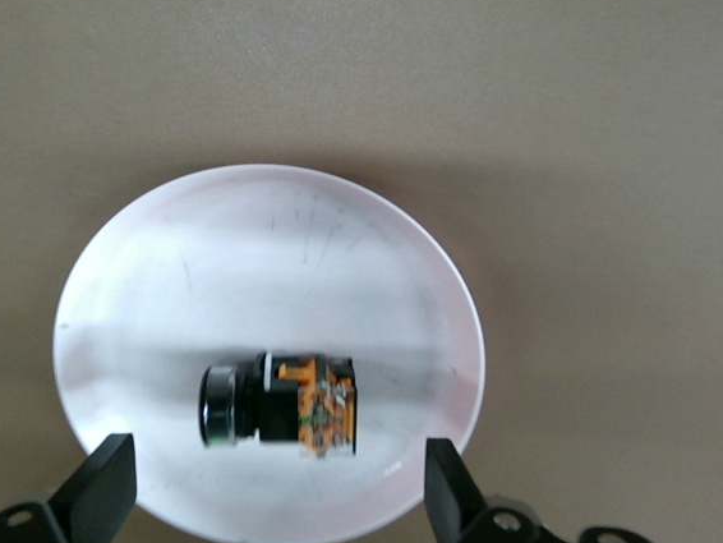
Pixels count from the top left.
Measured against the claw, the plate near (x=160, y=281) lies left.
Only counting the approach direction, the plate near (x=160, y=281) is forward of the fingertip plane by 61 mm.
